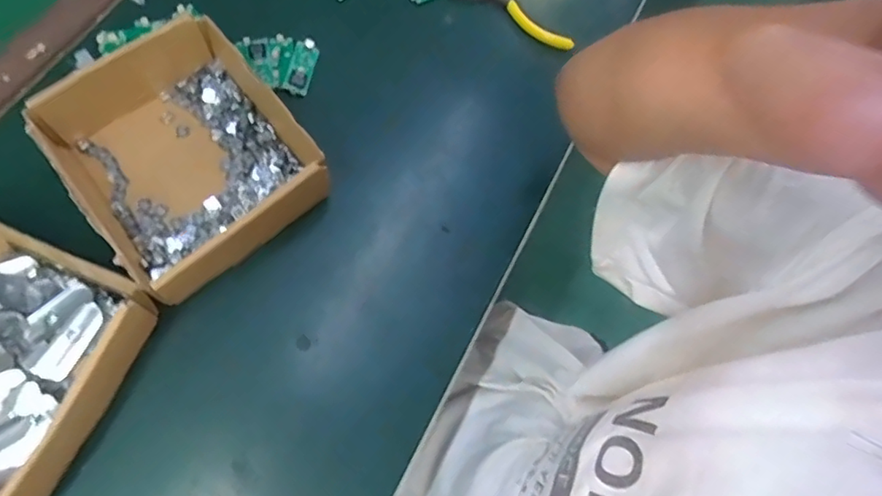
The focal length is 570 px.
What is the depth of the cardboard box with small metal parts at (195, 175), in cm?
41.0
